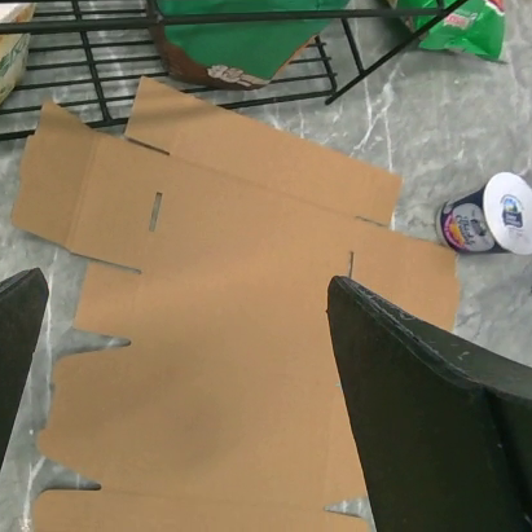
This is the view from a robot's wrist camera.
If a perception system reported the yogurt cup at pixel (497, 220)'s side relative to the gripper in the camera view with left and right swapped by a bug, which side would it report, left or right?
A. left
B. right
A
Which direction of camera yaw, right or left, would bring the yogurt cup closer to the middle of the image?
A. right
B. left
A
